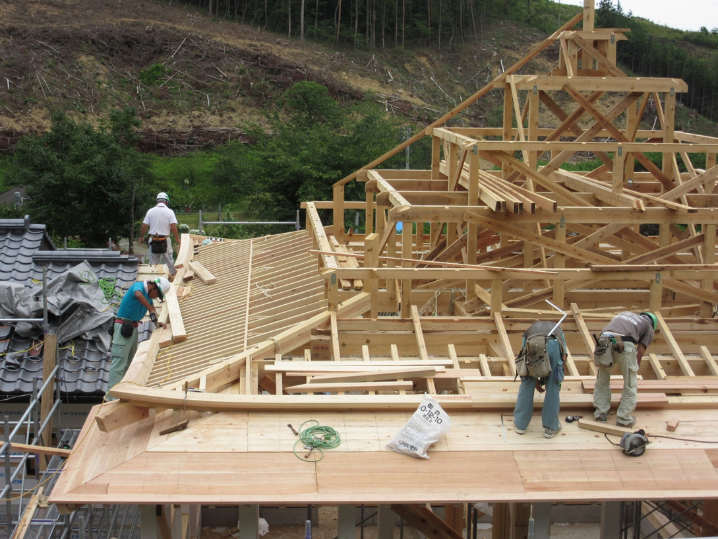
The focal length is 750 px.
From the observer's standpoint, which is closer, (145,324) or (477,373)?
(477,373)

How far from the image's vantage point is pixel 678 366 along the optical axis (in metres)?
8.55

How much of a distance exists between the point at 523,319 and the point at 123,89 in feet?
133

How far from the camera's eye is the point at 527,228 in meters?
11.1

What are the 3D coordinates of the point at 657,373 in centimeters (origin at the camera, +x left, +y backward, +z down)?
(-323, -816, 113)

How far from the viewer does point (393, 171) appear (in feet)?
44.5

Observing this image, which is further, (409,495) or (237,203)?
(237,203)

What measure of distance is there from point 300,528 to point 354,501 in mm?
6343

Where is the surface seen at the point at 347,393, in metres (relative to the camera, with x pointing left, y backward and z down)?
(0.12, -7.48, 1.23)

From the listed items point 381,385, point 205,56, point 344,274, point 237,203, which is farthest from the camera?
point 205,56

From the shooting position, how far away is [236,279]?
12852mm

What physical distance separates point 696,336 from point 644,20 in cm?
7608

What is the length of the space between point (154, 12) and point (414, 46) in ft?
60.8

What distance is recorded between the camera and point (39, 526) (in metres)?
7.94

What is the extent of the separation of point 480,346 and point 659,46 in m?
59.7

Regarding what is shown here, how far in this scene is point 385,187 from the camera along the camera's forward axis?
11.7 m

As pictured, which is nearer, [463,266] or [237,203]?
[463,266]

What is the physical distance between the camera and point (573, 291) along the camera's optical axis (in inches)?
411

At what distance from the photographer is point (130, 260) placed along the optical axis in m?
11.9

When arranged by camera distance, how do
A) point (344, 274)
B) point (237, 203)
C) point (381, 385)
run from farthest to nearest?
point (237, 203), point (344, 274), point (381, 385)

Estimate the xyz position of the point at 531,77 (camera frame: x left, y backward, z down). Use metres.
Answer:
(-2.59, -11.34, -2.89)

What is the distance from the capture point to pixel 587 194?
1164cm

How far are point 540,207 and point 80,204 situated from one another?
61.8 ft
